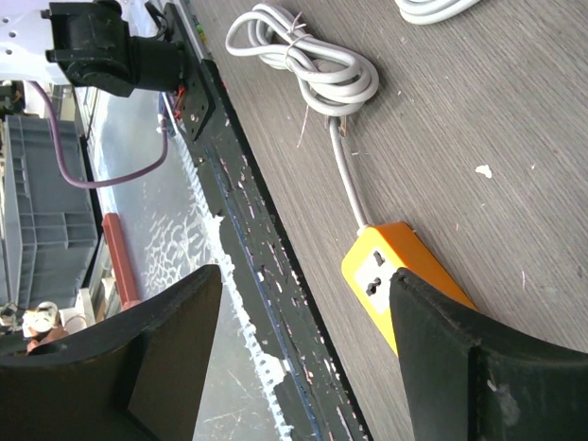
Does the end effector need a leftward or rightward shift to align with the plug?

right

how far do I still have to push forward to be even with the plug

approx. 7.1 centimetres

